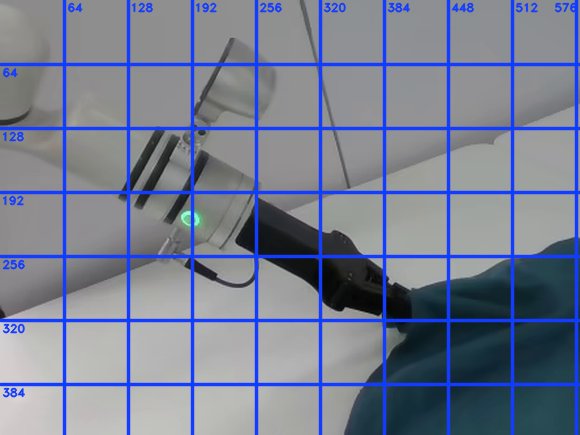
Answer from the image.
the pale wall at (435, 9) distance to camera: 908 millimeters
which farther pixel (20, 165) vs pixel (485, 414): Pixel (20, 165)
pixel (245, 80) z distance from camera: 536 millimeters
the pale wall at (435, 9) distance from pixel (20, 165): 492 millimeters
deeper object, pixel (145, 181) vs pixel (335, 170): Pixel (335, 170)
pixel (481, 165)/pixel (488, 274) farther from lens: Pixel (481, 165)
